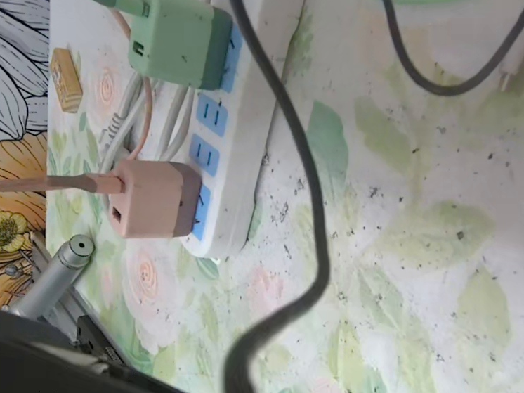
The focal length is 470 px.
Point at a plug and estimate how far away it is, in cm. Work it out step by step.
Location: (153, 209)
Edge pixels: (109, 198), (196, 202)
Span in pixels = sqrt((196 - 109)^2 + (202 - 198)^2) = 87 px
Actual span ≈ 5.0 cm
Distance from the camera = focal length * actual span / span in pixels = 470 * 5.0 / 87 = 27.0 cm
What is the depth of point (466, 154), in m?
0.203
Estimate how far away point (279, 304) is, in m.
0.302
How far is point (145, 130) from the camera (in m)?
0.379
